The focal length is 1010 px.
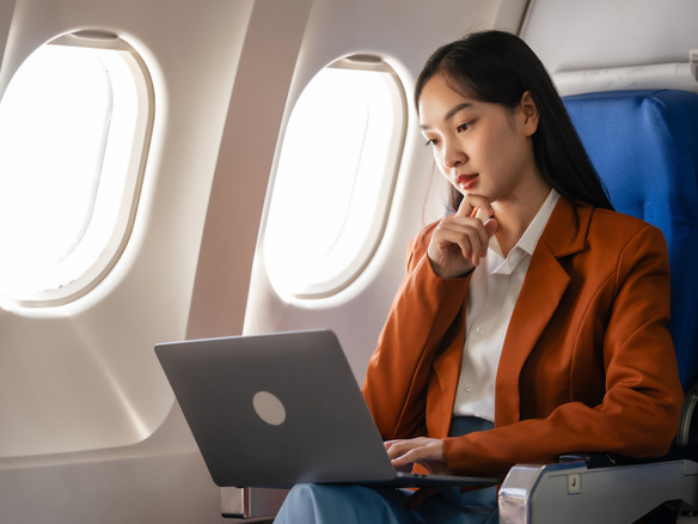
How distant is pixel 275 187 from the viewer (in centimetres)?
351

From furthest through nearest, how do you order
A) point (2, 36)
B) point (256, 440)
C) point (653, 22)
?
point (653, 22), point (2, 36), point (256, 440)

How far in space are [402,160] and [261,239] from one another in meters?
0.64

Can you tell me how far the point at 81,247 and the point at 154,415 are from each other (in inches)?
22.2

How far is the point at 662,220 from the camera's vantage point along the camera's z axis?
239 centimetres

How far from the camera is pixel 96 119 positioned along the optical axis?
3.09 meters

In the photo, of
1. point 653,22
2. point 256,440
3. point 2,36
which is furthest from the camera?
point 653,22

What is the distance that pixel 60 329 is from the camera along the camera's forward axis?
289 centimetres

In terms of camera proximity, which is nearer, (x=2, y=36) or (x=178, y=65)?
(x=2, y=36)

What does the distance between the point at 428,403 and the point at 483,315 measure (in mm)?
236

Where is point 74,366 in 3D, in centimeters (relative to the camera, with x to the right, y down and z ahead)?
(-79, 30, 293)

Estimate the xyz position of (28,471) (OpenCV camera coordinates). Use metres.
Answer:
(-0.85, 0.56, 2.72)

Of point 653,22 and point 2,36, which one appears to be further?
point 653,22

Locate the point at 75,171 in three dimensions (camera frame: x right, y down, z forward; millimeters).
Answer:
(-846, -280, 3158)

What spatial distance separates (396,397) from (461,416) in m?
0.16

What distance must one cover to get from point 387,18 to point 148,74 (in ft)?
2.55

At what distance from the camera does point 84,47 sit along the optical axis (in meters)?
2.73

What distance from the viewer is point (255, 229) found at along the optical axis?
3.02m

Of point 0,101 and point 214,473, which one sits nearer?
point 214,473

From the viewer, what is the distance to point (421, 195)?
11.5 feet

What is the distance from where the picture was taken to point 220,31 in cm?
286

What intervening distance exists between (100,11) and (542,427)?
1.55 metres

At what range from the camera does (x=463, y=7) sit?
3.35 metres
